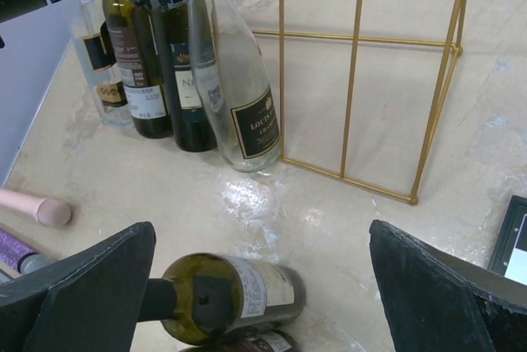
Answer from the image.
From the jaws, how far left or right is the wine bottle near x=221, y=297?
It's 2.9cm to the left.
How far is it, along the gripper's heading, from the fingertips to the wine bottle near x=221, y=297?
Approximately 5.2cm.
